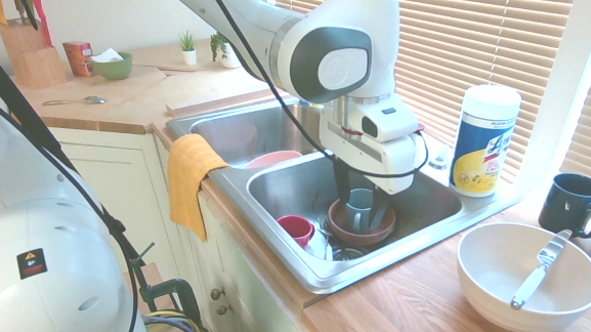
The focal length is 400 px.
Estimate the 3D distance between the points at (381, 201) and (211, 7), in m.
0.343
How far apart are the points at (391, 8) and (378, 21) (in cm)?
2.3
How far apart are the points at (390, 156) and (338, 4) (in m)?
0.189
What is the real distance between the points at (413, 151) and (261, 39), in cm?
23.9
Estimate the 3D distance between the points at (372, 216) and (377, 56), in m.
0.244
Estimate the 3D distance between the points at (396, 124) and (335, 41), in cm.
13.5
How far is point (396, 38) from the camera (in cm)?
50.0
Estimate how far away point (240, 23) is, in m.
0.490
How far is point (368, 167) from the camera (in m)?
0.590
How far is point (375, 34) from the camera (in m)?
0.478
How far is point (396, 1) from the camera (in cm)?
47.8
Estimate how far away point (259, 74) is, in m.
0.521
